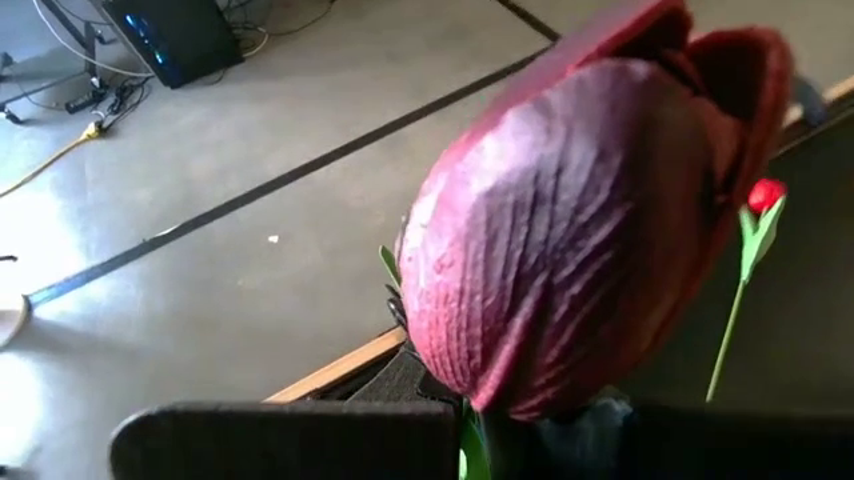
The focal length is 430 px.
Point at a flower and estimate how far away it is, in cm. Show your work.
Pixel: (769, 188)
Edge pixels: (750, 208), (778, 180)
Size in the image = √((778 - 750)² + (208 - 180)²) = 40 px
Actual size ≈ 4.9 cm
Depth = focal length × actual size / size in the image = 430 × 4.9 / 40 = 52.7 cm
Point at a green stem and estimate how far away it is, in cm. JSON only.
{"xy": [742, 284], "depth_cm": 47.7}
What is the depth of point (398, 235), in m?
1.664
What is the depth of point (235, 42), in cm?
249.6
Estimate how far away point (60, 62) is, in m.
2.641
